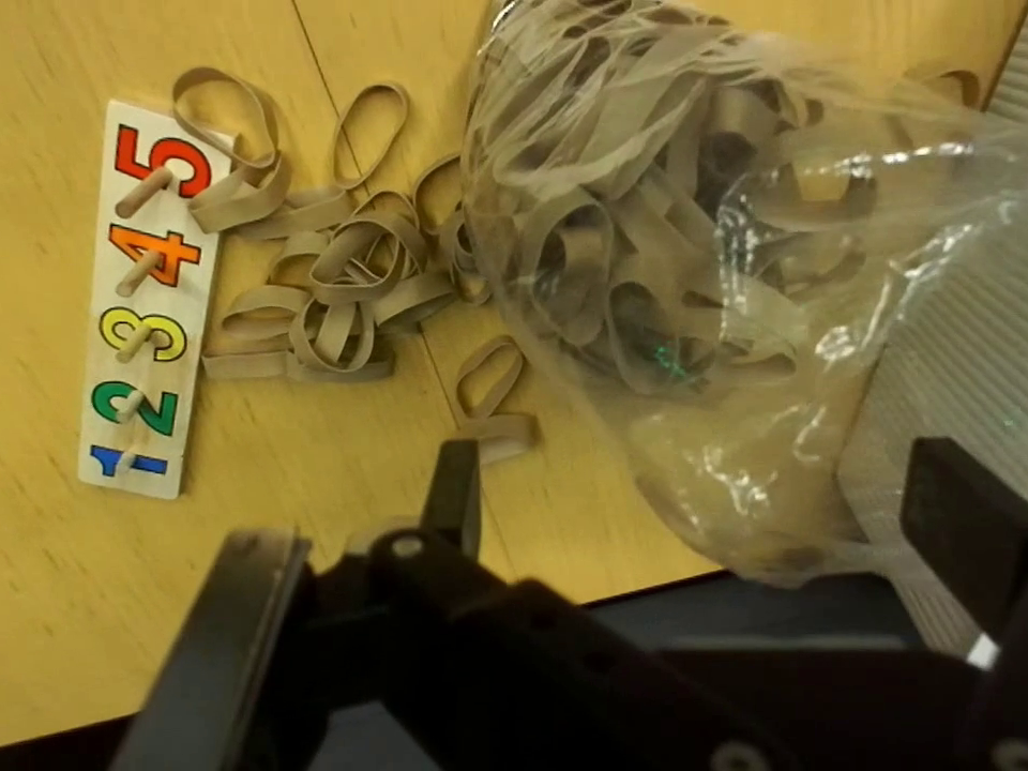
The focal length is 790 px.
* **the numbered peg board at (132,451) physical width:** 2.1 in
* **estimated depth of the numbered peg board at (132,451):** 16.9 in
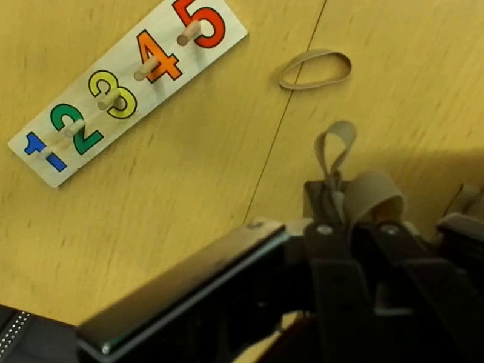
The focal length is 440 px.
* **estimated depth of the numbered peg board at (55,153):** 14.5 in
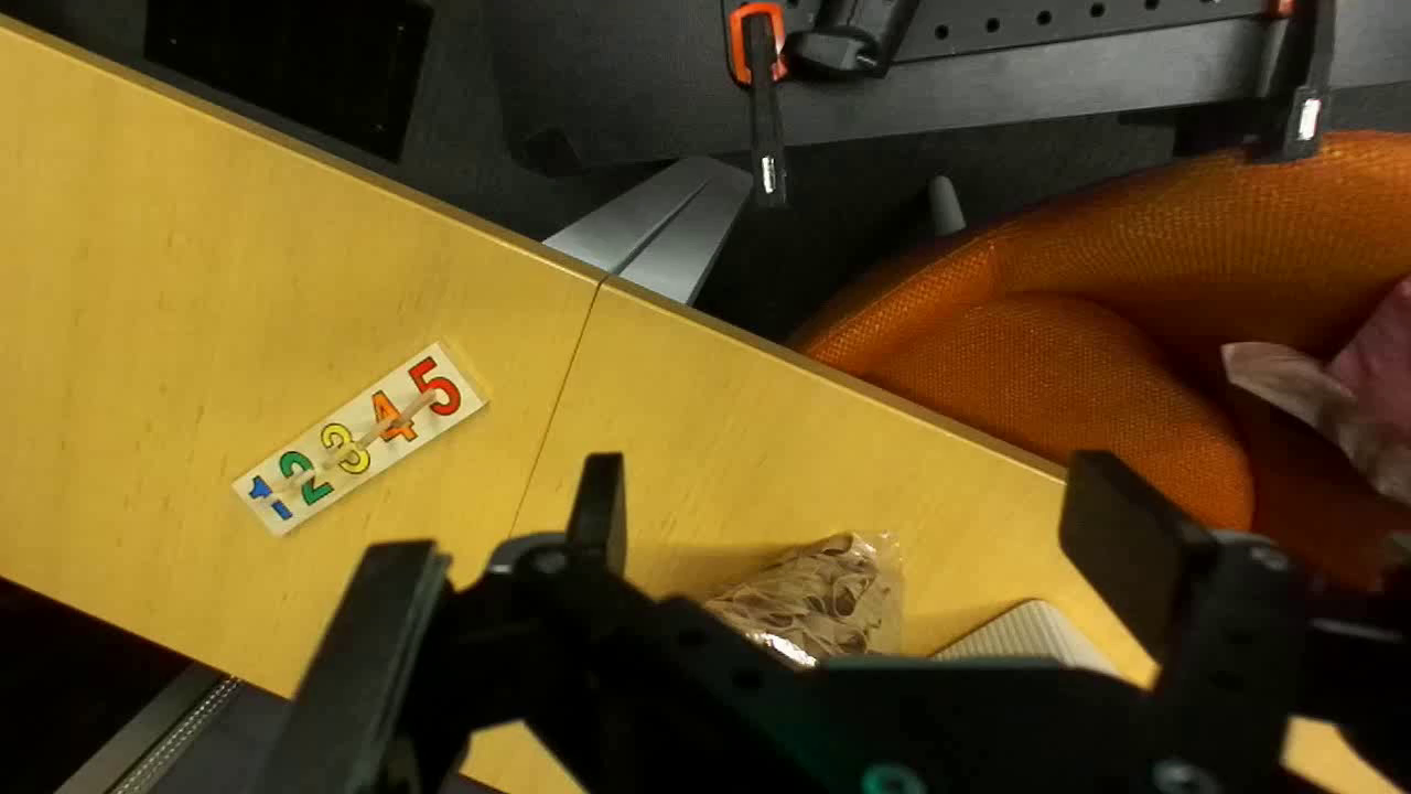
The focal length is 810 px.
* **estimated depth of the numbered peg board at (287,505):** 23.8 in
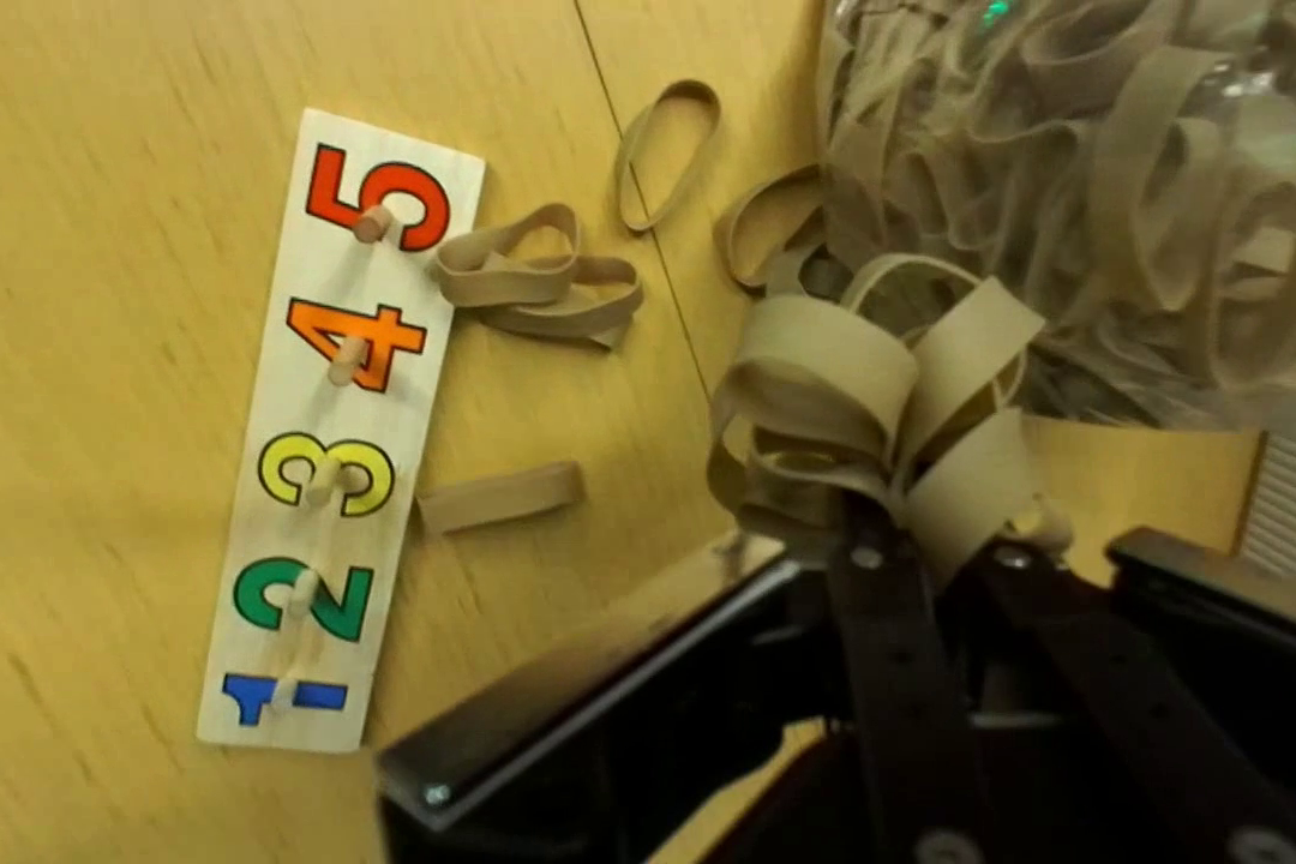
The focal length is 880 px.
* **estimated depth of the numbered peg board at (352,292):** 10.9 in
